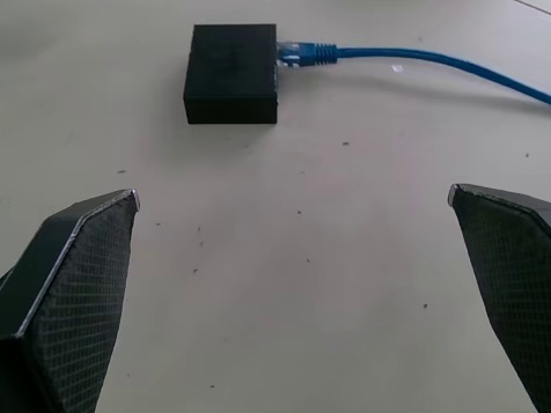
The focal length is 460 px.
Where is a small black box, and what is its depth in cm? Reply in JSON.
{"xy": [230, 76], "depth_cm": 21.2}
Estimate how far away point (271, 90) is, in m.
0.206
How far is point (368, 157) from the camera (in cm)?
20.2
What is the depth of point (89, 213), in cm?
7.7
